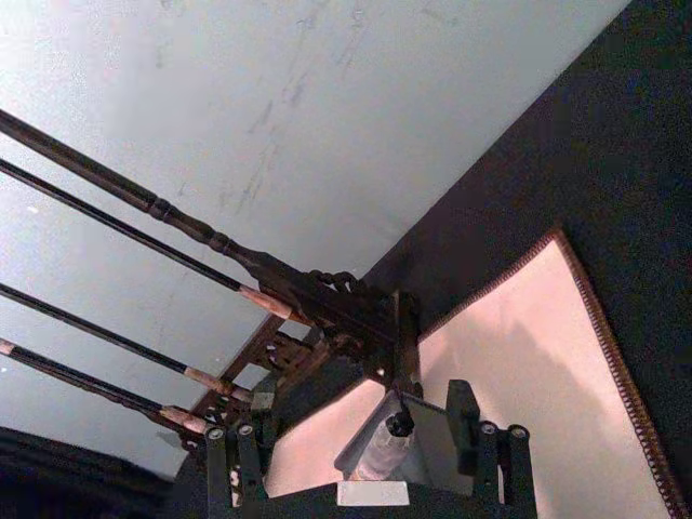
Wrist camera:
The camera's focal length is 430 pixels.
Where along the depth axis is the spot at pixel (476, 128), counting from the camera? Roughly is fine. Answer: 37 centimeters.
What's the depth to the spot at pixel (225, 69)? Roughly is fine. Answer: 36 centimeters.
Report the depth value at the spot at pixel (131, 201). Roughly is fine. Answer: 26 centimeters.
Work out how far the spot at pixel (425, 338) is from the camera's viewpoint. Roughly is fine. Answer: 31 centimeters.
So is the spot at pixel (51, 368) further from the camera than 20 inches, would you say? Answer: No.
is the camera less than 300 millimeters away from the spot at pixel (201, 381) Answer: No.
